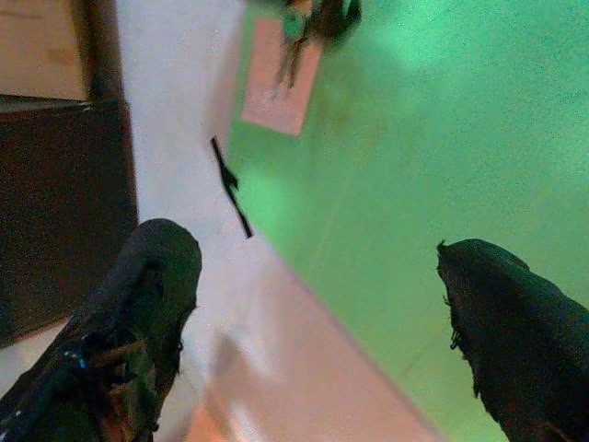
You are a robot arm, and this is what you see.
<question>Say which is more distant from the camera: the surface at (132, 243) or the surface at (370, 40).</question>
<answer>the surface at (370, 40)</answer>
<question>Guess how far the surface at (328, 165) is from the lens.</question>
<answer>roughly 0.302 meters</answer>
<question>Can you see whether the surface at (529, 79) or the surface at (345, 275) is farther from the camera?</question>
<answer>the surface at (345, 275)</answer>
